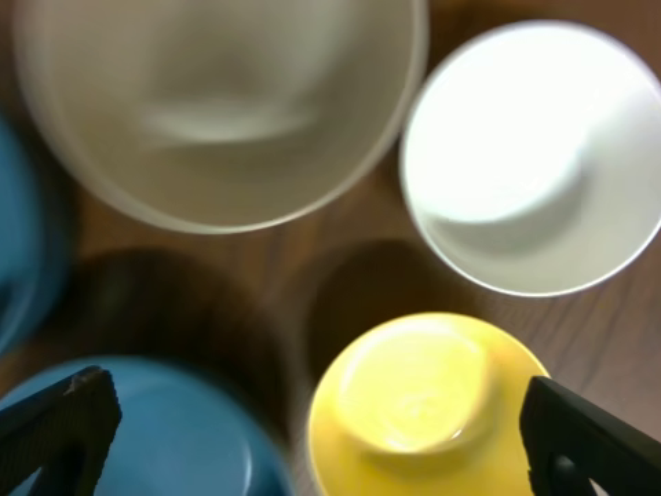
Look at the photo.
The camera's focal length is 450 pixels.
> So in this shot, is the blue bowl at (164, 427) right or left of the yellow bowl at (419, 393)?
left
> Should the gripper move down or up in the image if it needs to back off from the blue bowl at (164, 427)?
up
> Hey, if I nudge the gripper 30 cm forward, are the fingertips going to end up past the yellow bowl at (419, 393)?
yes
